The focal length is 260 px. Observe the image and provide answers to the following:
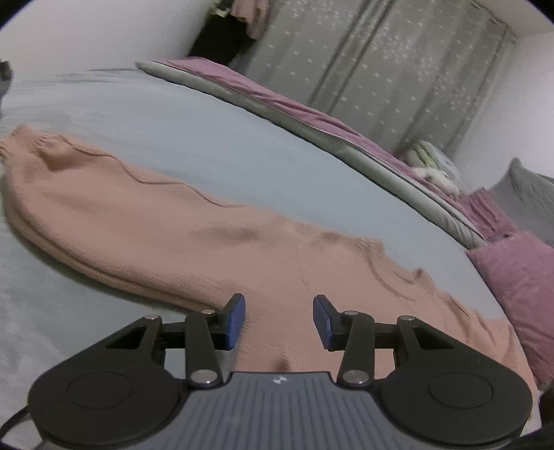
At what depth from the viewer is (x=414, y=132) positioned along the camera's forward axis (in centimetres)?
204.4

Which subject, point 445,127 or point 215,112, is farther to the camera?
point 445,127

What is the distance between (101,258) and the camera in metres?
0.157

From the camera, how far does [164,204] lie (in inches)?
9.86

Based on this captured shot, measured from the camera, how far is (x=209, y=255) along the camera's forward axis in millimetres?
219

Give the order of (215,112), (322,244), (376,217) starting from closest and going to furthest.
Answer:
(322,244), (376,217), (215,112)

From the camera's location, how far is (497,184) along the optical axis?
1.213 meters

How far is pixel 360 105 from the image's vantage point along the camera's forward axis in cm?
198.6

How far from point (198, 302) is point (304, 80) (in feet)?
7.606

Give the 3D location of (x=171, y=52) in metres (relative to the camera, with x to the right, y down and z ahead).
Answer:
(-0.925, -1.600, 1.639)

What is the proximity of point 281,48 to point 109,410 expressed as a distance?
99.64 inches

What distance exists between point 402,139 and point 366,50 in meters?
0.892

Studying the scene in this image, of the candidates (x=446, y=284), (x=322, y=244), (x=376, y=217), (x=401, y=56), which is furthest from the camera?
(x=401, y=56)

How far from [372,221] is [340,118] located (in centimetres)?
186.7

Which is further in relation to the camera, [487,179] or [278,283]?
[487,179]

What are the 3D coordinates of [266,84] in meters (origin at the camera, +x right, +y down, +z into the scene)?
(-0.117, -1.394, 2.039)

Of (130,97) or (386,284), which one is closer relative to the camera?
(386,284)

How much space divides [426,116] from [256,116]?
75.51 inches

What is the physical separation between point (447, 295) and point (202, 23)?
2.672 meters

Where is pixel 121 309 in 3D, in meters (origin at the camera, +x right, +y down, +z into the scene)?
(-0.115, 0.052, 0.157)

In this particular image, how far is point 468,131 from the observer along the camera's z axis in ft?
6.176

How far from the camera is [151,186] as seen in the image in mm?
263

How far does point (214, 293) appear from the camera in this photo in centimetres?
18.6
